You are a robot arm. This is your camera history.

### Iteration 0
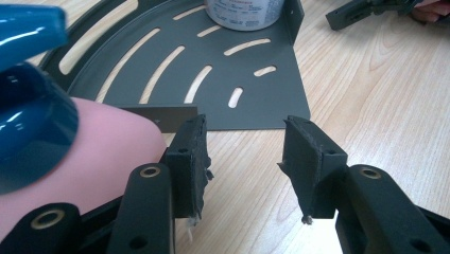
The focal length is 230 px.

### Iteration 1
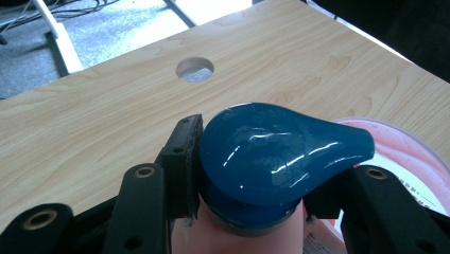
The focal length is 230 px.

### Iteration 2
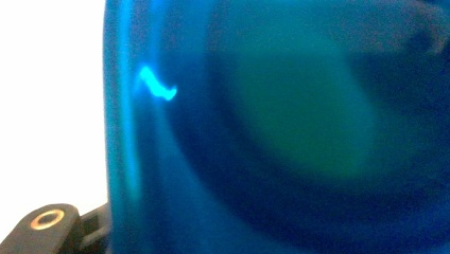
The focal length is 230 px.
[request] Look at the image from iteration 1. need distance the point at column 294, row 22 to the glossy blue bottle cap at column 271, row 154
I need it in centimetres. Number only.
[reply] 36.0
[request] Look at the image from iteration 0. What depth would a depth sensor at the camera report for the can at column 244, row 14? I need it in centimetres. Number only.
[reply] 23.7
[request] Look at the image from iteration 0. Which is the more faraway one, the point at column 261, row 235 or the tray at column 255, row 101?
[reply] tray at column 255, row 101
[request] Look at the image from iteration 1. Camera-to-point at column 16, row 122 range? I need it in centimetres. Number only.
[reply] 25.2
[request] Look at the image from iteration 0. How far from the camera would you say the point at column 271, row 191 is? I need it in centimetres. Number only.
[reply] 17.6
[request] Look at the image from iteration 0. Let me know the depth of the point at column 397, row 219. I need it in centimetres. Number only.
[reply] 5.3
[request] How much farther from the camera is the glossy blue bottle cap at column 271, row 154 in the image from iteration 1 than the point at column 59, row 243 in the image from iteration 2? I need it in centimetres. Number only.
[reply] 2.1
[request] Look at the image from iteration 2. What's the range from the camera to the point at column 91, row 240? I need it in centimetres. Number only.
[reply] 6.0
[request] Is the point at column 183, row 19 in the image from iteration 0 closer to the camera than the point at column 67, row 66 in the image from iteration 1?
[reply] yes
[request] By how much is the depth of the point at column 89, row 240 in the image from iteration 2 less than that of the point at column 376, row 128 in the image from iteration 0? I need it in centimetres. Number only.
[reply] 14.6
